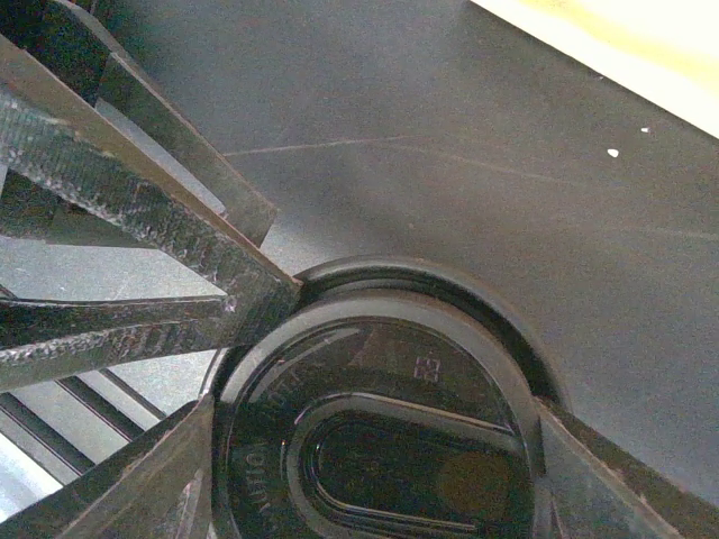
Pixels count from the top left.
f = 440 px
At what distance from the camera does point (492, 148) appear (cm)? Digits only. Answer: 20.5
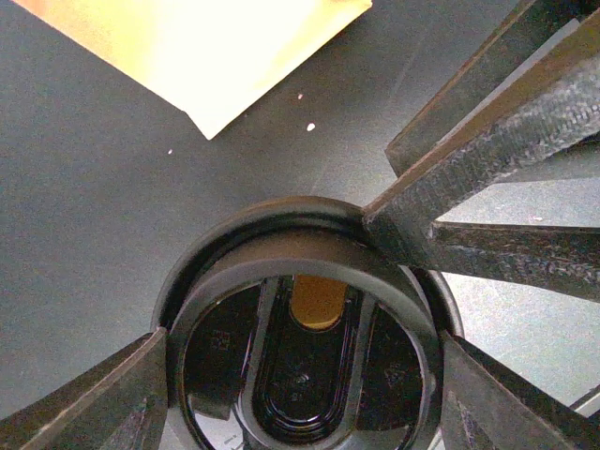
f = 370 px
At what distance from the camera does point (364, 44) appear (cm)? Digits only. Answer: 19.6
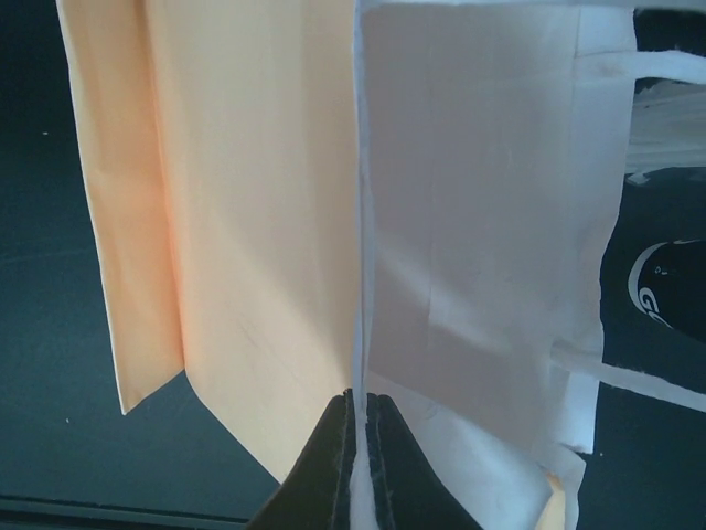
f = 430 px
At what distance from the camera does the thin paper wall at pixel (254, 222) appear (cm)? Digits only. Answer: 17.9
